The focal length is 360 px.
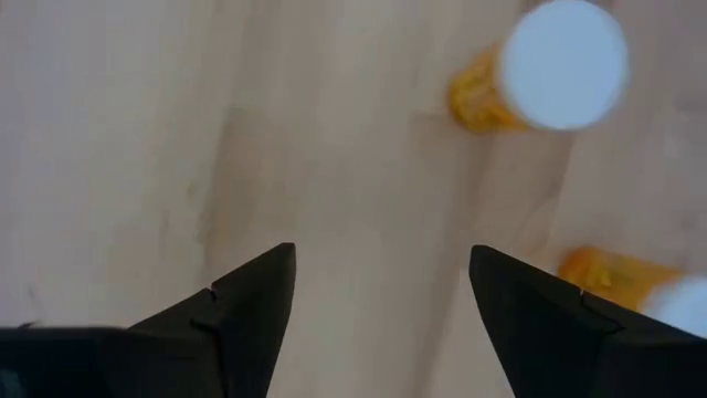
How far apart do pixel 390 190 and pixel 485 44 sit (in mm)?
89

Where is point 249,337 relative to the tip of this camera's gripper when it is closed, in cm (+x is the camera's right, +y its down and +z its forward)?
(-3.2, 0.9, -3.7)

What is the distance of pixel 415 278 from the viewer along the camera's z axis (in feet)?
0.636

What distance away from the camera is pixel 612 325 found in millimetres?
60

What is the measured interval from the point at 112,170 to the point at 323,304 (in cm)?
12.2

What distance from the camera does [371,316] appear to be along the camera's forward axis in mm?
193

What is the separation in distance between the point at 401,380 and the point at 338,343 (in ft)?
0.143

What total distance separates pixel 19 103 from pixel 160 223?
8.1cm

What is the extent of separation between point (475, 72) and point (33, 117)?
0.651 ft

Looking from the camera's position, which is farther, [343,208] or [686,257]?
[686,257]

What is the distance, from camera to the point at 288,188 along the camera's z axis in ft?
0.589

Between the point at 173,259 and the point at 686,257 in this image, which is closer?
the point at 173,259

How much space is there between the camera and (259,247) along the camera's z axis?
18.1cm

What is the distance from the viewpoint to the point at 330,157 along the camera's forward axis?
180 millimetres

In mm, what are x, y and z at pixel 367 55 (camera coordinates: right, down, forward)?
(5, -72, 177)

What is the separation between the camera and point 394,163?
7.28 inches

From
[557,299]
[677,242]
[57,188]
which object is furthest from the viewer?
[677,242]

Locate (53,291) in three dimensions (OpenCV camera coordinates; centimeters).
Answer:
(-14.7, 4.4, 17.2)

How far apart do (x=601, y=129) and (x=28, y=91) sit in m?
0.287

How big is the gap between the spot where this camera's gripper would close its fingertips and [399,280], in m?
0.087

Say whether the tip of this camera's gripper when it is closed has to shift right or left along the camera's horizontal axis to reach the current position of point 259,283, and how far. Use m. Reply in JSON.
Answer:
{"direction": "left", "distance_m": 0.031}

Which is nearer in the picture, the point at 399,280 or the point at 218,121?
the point at 218,121

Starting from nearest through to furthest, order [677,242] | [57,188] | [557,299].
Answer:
[557,299], [57,188], [677,242]

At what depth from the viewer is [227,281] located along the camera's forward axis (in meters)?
0.079

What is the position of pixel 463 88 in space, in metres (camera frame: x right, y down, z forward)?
(0.050, -0.052, 0.165)

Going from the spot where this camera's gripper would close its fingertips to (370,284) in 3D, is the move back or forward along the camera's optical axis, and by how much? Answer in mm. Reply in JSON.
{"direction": "forward", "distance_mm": 82}

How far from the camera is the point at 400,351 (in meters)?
0.198
